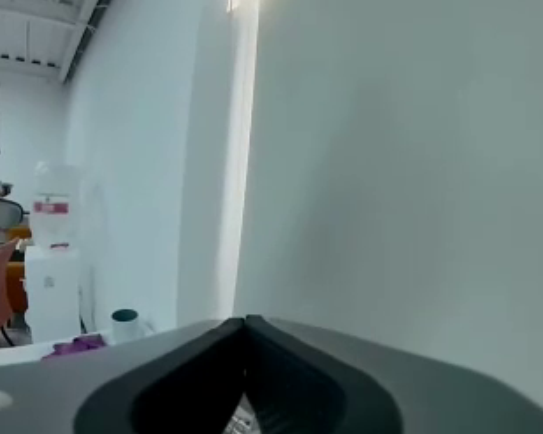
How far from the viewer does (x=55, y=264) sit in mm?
1125

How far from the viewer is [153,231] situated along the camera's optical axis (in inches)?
28.71

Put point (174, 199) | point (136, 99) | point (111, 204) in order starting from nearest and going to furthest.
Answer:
point (174, 199)
point (136, 99)
point (111, 204)

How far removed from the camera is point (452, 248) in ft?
1.283

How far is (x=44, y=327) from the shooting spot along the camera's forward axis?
1.097 meters

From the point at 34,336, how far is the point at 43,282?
31.7cm

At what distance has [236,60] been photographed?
2.207ft

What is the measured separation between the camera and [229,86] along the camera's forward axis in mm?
670

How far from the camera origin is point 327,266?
54.3 centimetres

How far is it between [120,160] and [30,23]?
2.759 metres

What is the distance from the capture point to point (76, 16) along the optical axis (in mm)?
1686

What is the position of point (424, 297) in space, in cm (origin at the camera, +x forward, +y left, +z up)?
(42.1, -25.7, -13.9)

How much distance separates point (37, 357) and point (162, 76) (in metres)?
0.898

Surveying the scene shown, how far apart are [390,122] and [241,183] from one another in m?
0.406

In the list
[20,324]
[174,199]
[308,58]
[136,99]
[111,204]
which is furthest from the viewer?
[20,324]

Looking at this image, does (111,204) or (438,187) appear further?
(111,204)

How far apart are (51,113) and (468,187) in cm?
460.2

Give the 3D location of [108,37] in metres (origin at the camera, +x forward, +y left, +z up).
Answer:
(1.349, 1.089, 1.190)

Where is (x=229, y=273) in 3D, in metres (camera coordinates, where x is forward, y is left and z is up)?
(0.737, 0.116, -0.159)

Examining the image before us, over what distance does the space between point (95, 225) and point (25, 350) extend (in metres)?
0.836

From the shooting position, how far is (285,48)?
1.943 feet

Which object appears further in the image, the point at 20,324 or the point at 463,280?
the point at 20,324
